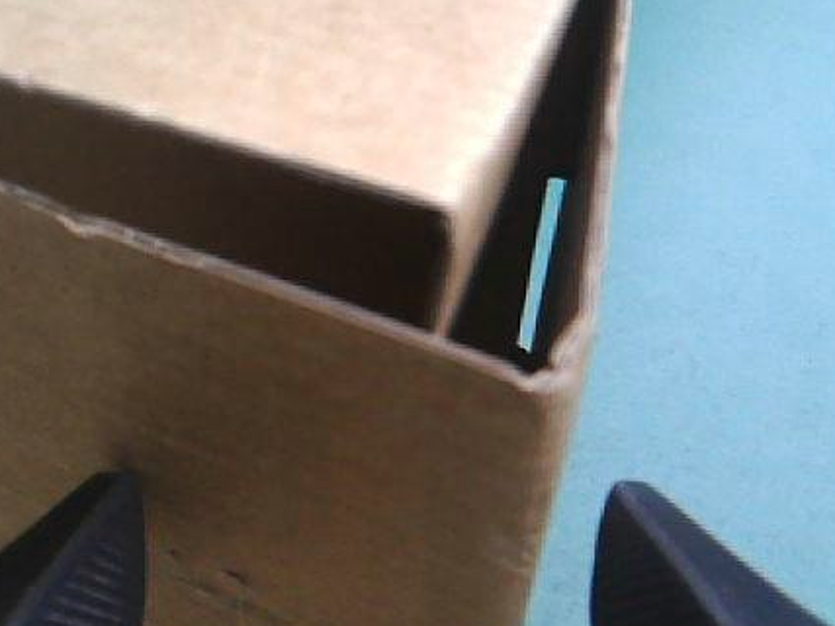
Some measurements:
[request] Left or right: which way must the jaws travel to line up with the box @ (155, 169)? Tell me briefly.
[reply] Looks like left.
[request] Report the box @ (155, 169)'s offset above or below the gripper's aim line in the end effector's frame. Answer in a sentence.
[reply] I'd say 2.0 in up.
